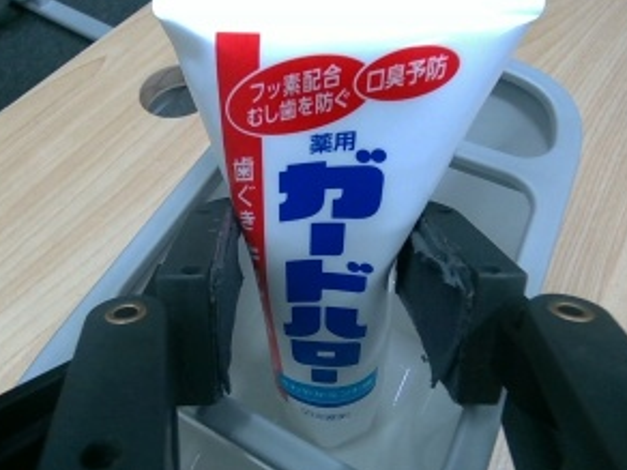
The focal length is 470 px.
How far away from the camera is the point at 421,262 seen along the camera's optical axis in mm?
94

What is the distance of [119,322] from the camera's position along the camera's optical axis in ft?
0.230

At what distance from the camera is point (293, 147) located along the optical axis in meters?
0.080

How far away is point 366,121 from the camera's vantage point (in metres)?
0.077

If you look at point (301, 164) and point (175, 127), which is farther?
point (175, 127)

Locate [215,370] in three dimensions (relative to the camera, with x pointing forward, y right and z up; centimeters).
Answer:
(8.1, -1.7, -2.4)

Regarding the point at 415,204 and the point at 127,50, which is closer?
the point at 415,204

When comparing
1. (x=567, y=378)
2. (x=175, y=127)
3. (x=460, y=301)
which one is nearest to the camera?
(x=567, y=378)

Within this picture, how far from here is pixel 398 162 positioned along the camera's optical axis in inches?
3.23

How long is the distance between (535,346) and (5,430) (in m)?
0.077

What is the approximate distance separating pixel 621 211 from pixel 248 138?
0.754 ft

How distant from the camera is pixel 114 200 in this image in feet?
0.803

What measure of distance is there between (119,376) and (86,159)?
0.235 metres

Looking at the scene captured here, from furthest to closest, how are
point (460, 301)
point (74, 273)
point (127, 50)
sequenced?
point (127, 50) > point (74, 273) > point (460, 301)

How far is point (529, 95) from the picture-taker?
0.128m

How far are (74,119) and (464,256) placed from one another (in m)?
0.271

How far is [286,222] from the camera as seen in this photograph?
8.9 centimetres

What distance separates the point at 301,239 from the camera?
3.57 inches

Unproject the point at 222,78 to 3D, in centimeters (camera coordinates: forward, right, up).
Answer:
(7.5, -1.5, 2.6)

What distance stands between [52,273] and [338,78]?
0.202 m

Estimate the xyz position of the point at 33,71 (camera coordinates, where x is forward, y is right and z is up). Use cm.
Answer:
(124.5, -77.5, 45.3)

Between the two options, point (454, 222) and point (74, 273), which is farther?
point (74, 273)
